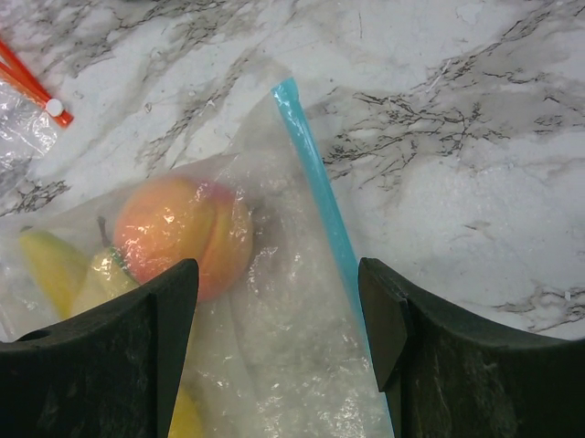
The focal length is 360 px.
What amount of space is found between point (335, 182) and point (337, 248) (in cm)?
4.4

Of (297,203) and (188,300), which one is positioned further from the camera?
(297,203)

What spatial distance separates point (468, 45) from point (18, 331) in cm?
42.7

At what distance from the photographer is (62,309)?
244 millimetres

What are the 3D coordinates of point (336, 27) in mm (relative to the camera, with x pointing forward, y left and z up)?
(249, -30, 135)

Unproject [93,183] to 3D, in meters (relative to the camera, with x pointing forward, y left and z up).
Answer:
(0.305, 0.171, 0.032)

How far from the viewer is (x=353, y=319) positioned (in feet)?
0.77

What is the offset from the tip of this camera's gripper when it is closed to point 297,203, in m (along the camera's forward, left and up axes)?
(0.101, -0.009, 0.031)

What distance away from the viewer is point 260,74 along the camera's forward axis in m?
0.27

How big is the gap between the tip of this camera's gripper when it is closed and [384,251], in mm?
104

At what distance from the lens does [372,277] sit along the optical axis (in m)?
0.12

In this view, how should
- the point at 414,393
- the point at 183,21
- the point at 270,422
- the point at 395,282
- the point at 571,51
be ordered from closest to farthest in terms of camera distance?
1. the point at 414,393
2. the point at 395,282
3. the point at 571,51
4. the point at 270,422
5. the point at 183,21

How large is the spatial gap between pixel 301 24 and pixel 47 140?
0.25 meters

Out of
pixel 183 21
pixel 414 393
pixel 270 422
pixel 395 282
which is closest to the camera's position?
pixel 414 393

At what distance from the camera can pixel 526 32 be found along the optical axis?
0.702 feet

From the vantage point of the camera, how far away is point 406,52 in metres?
0.23

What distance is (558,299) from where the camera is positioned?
0.20 m

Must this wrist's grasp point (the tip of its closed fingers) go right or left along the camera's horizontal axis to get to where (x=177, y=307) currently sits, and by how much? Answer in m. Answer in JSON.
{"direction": "left", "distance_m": 0.032}

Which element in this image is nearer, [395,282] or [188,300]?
[395,282]

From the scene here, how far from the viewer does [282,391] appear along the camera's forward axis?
0.24 meters

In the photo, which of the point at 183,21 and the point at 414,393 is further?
the point at 183,21

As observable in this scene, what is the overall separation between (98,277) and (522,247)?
0.26 m

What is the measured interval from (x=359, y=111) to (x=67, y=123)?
0.26 m

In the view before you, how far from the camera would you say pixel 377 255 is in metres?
0.23

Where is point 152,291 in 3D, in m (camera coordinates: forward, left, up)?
(0.104, 0.041, -0.021)

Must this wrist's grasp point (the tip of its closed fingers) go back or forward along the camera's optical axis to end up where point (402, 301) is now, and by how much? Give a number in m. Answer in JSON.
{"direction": "back", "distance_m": 0.055}

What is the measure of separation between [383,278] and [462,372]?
0.182ft
